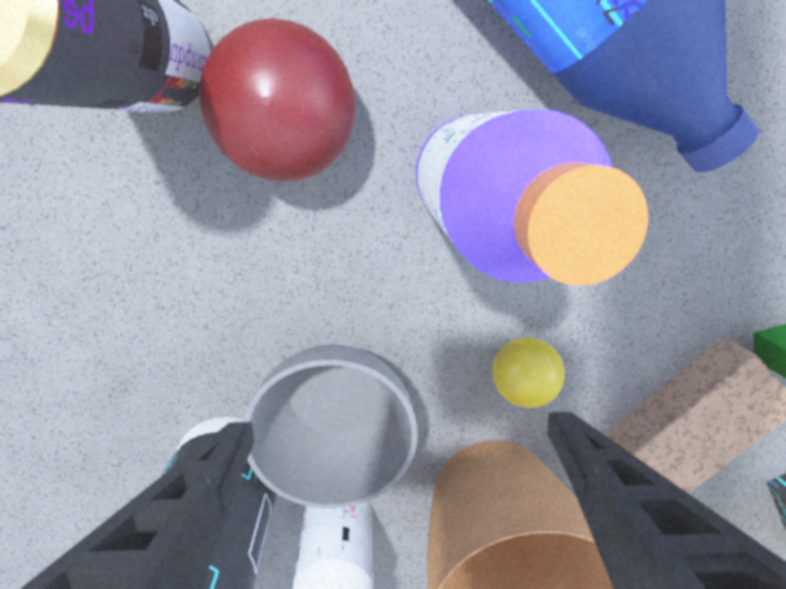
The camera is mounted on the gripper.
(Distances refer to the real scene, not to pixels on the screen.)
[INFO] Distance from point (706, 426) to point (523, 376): 12.3 centimetres
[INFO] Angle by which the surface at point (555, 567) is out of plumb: 10 degrees
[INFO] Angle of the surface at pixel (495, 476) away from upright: 9 degrees
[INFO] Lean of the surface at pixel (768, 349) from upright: 0 degrees
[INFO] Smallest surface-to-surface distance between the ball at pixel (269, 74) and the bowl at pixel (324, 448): 8.6 centimetres
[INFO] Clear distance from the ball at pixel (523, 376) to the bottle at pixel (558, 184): 6.7 centimetres
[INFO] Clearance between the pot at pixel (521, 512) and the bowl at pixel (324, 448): 3.3 centimetres
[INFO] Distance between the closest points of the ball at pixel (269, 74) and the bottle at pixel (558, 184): 3.6 centimetres
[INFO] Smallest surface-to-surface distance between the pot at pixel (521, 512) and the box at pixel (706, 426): 3.1 centimetres
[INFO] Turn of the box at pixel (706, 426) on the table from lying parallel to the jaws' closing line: 45 degrees
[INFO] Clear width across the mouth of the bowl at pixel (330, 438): 8.5 centimetres
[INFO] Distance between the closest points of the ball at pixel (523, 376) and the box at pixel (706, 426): 6.5 centimetres
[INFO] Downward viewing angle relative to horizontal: 71 degrees
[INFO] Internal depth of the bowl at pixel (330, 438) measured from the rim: 4.4 centimetres
